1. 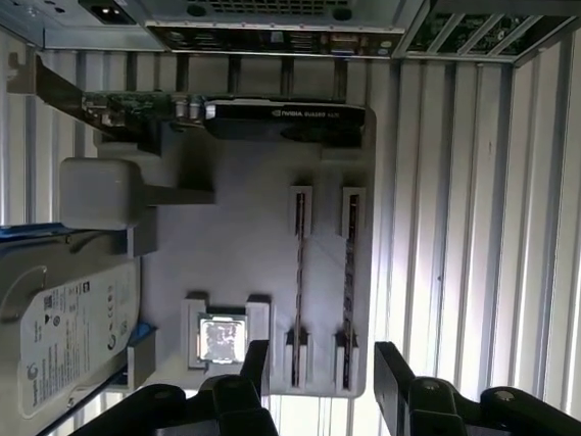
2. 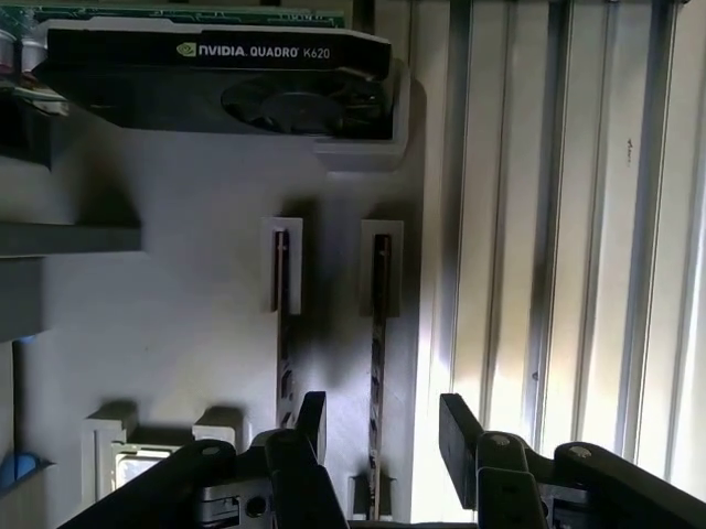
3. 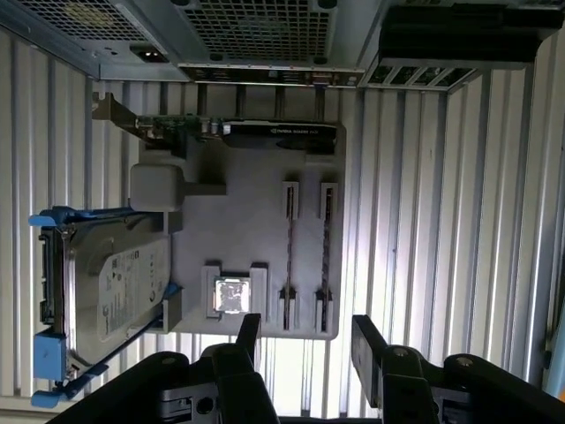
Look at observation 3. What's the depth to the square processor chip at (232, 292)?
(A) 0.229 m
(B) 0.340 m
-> (B) 0.340 m
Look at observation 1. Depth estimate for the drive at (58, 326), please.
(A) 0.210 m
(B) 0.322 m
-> (A) 0.210 m
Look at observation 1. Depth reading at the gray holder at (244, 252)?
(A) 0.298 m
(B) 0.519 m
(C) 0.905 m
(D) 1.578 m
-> (A) 0.298 m
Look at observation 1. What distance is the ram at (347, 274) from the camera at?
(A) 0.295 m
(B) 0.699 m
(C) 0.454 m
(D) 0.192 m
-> (A) 0.295 m
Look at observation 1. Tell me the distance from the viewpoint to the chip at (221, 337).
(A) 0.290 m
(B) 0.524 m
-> (A) 0.290 m
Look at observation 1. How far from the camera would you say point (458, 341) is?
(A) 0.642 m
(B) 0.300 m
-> (B) 0.300 m
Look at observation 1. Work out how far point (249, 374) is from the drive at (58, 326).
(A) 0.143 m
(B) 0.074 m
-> (A) 0.143 m
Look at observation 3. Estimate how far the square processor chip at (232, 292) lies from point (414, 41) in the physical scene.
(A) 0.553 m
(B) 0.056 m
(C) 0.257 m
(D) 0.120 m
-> (C) 0.257 m
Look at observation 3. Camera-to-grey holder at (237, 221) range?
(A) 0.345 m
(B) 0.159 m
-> (A) 0.345 m
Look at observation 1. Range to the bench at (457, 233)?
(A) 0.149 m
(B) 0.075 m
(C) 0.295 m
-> (C) 0.295 m
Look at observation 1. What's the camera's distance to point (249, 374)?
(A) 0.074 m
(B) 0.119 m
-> (B) 0.119 m
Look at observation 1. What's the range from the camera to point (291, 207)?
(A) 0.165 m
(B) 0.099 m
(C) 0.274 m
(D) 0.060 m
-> (C) 0.274 m
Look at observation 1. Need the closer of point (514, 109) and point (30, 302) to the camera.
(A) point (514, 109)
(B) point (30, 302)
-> (B) point (30, 302)
